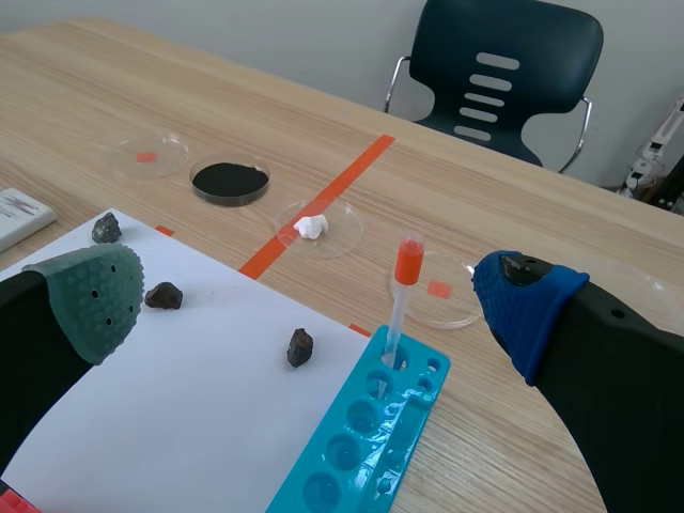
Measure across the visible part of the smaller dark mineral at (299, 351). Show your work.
Physical size ≈ 2.7 cm
Opposite edges: (295, 367), (305, 332)
Size in the image = sqrt((305 - 295)^2 + (367 - 332)^2) = 36 px
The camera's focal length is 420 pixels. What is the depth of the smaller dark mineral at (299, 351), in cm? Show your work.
Distance from the camera = focal length * physical size / size in the image = 420 * 2.7 / 36 = 31.5 cm
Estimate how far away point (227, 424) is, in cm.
28.6
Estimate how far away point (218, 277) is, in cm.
37.6
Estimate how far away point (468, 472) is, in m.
0.282
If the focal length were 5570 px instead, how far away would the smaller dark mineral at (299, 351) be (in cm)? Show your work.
Distance from the camera = focal length * physical size / size in the image = 5570 * 2.7 / 36 = 417.8 cm
